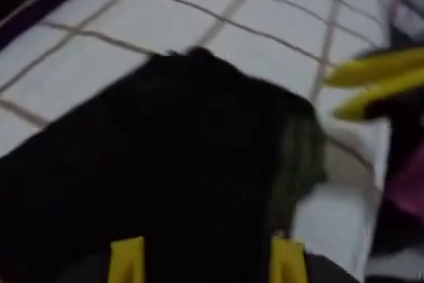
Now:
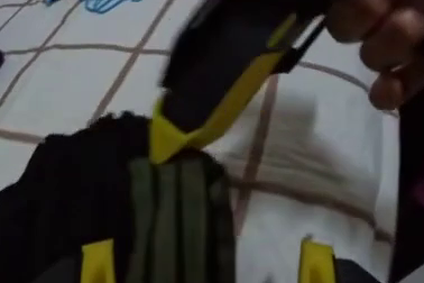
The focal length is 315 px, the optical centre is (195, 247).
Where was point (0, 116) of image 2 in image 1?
[98, 24]
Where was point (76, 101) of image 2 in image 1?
[175, 36]
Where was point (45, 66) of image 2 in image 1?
[141, 2]
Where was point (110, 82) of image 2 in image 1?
[201, 33]
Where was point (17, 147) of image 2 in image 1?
[121, 51]
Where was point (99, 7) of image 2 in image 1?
out of view
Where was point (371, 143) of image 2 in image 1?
[375, 131]
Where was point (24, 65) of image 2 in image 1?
out of view
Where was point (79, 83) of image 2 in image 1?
[175, 25]
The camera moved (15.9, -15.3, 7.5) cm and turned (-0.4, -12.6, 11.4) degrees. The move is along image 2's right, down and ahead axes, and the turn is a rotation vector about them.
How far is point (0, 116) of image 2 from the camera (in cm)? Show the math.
Same point in image 1: (98, 24)
Lens distortion: too large to triangulate
Depth by eye ≈ 40.3 cm
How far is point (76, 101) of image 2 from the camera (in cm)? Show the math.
Same point in image 1: (175, 36)
Lens distortion: too large to triangulate
Depth by eye ≈ 38.4 cm
